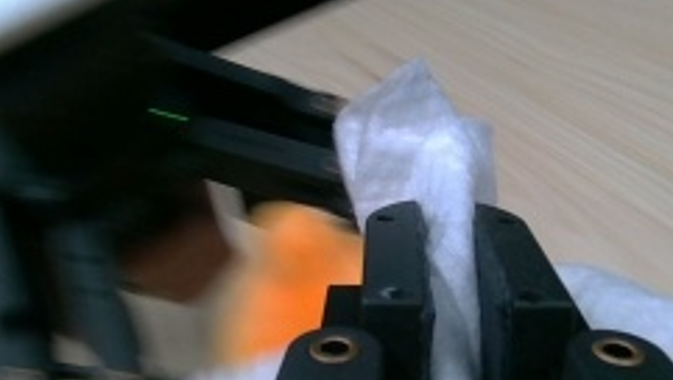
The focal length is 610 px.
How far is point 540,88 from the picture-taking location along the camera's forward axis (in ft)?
1.296

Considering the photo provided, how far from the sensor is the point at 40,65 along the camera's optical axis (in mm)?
146

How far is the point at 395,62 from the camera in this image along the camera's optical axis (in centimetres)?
47.3

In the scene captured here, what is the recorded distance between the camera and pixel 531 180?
0.327 meters

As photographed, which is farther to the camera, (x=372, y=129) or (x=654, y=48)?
(x=654, y=48)

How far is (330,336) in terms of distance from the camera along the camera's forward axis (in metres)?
0.069

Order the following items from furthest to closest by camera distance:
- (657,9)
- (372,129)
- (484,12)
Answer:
(484,12) > (657,9) > (372,129)

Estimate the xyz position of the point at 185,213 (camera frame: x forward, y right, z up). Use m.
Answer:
(0.203, -0.049, -0.008)

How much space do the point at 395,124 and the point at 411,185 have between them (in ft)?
0.064

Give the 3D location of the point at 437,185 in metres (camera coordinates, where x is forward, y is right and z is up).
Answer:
(0.111, 0.019, 0.001)

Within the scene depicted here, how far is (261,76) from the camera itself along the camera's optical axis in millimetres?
187

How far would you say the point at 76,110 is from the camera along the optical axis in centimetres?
16.4

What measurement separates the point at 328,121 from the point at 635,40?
324 mm

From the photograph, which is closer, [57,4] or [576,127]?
[57,4]

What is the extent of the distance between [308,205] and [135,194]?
5.1 cm

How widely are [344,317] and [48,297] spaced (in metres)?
0.105

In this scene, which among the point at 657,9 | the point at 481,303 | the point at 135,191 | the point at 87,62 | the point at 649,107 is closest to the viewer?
the point at 481,303

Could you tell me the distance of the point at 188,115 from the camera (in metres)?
0.178

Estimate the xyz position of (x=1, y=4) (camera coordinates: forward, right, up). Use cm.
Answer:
(13.0, -6.8, 3.8)

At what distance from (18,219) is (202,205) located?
0.192ft

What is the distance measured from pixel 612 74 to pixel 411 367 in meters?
0.370

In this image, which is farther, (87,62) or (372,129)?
(87,62)

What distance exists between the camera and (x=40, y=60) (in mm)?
145
